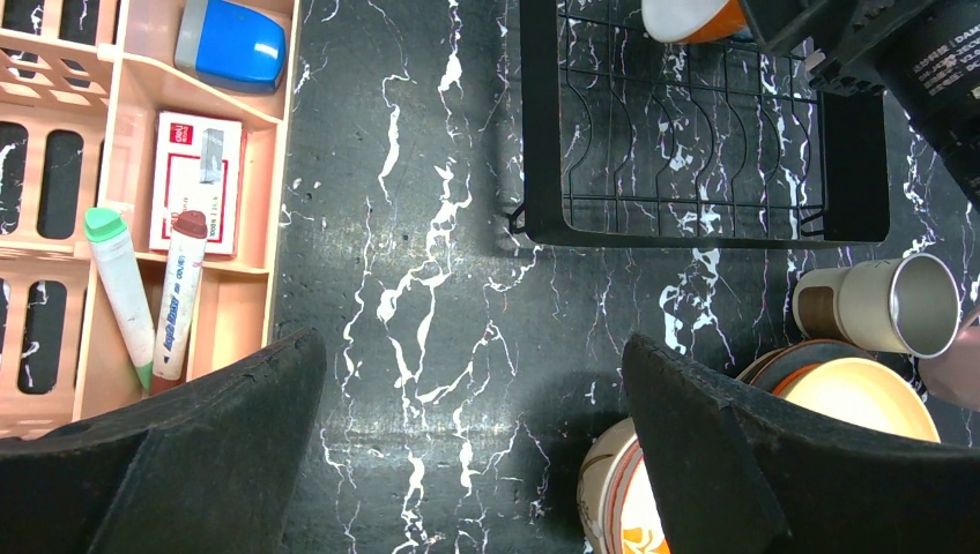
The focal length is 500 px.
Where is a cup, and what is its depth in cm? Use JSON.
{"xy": [883, 305], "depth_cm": 35.4}
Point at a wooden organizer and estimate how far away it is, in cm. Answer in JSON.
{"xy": [110, 64], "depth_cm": 20.0}
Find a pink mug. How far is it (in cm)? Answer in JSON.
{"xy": [948, 372], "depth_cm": 45.0}
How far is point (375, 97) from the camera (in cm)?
32.0
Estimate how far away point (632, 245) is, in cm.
33.5
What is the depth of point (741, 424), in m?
0.083
